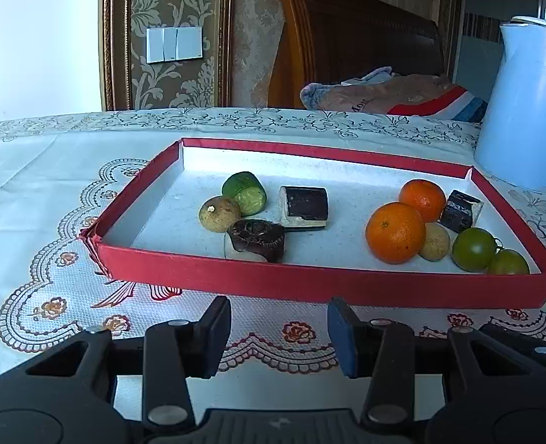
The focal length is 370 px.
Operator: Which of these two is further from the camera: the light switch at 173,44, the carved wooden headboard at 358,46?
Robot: The carved wooden headboard.
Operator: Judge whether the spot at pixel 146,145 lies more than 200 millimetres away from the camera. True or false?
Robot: True.
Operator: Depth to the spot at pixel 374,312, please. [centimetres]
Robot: 22.1 centimetres.
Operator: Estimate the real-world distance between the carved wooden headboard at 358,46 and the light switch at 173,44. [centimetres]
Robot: 89.3 centimetres.
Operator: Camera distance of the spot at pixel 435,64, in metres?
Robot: 2.296 metres.
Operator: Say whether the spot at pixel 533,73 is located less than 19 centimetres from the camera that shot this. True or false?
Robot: False.
